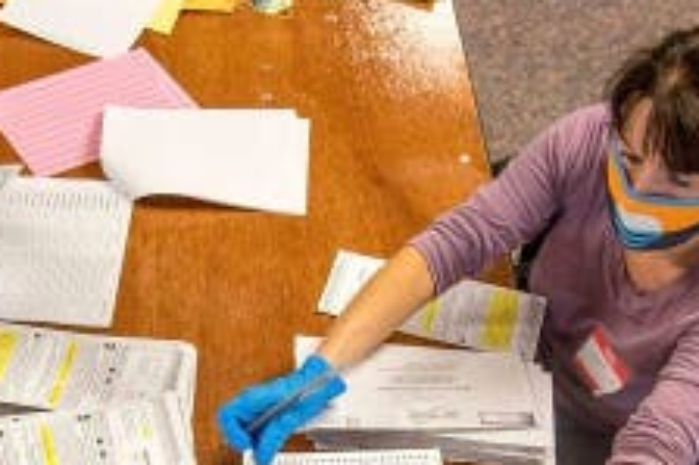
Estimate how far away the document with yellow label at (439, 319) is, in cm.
151.2
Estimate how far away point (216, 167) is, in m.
1.65
